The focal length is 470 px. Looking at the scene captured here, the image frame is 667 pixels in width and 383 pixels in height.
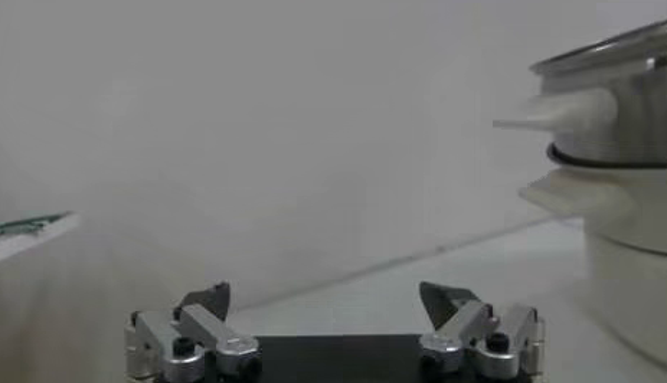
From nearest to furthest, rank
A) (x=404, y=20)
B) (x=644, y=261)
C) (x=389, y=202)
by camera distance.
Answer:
1. (x=644, y=261)
2. (x=404, y=20)
3. (x=389, y=202)

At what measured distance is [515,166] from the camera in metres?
0.665

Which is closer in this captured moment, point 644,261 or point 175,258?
point 644,261

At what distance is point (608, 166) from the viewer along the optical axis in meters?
0.304

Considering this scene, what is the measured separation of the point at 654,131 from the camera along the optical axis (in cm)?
27.4

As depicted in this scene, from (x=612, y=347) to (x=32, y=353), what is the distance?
2.471 feet

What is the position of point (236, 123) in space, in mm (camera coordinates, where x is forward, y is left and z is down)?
(646, 134, -94)

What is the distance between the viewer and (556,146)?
372 mm

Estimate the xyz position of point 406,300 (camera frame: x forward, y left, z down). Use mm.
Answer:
(560, -84, 126)

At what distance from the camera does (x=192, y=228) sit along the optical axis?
669 mm

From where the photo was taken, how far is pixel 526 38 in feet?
2.080

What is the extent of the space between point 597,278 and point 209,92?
0.497 m

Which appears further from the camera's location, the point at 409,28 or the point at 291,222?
the point at 291,222

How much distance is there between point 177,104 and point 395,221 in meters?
0.344

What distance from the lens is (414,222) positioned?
67.7 cm

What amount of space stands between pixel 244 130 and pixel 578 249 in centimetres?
44.0

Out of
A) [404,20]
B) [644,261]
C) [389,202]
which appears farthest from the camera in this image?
[389,202]

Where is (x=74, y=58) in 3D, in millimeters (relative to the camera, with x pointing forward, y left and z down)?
(625, 360, -184)

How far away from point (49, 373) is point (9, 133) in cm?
36.8

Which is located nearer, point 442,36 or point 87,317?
point 442,36

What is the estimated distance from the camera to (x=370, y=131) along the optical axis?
25.67 inches

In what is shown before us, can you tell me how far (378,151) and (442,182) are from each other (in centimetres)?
10.0

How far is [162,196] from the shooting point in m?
0.660
